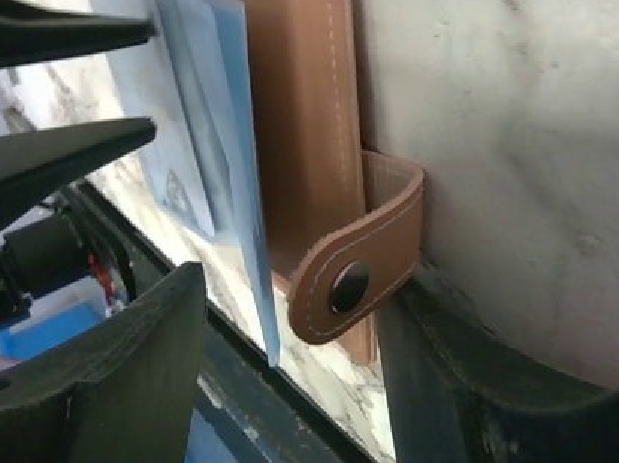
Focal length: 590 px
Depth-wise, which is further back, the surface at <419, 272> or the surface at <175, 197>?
The surface at <175, 197>.

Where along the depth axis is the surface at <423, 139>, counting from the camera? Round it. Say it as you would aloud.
Twelve centimetres.

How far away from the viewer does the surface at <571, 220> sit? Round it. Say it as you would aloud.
Ten centimetres.

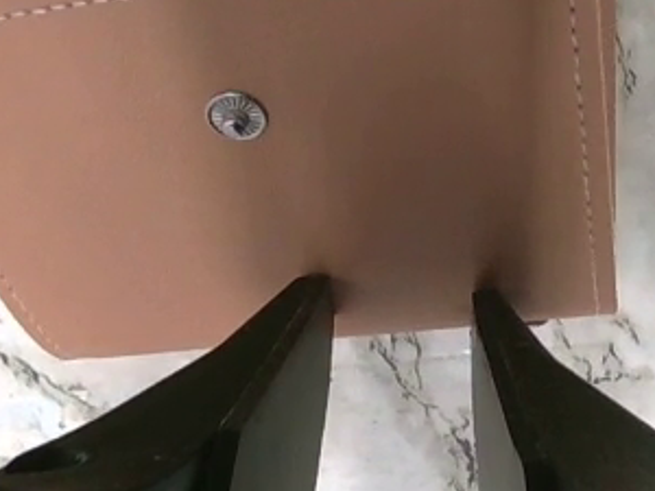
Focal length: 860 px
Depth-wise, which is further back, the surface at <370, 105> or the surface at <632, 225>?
The surface at <632, 225>.

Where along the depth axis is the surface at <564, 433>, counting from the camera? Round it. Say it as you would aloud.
Eight centimetres.

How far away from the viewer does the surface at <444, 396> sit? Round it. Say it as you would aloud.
Eighteen centimetres.

